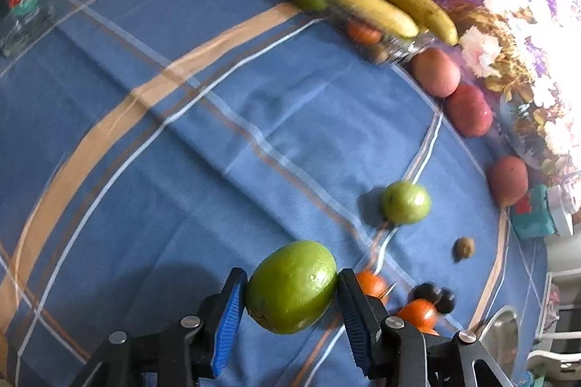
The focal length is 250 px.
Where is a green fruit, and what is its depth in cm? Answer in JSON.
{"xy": [290, 290], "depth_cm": 10.2}
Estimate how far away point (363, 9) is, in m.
0.199
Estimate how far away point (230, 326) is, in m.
0.086
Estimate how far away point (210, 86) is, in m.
0.178
